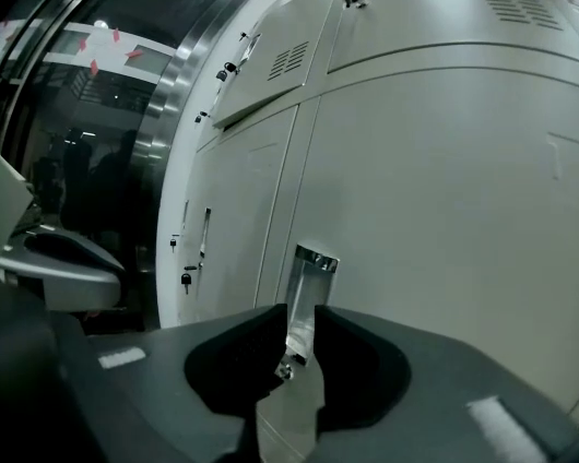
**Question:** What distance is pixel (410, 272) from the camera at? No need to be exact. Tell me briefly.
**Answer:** Close to 3 inches.

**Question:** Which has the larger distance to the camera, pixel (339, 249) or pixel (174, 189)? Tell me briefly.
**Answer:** It would be pixel (174, 189).

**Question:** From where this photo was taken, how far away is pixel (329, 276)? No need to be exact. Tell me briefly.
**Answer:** The camera is 5 inches from pixel (329, 276).

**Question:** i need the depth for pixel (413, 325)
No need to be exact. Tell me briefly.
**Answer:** 3 inches from the camera.

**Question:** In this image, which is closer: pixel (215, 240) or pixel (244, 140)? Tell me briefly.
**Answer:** Pixel (244, 140), by the look of it.

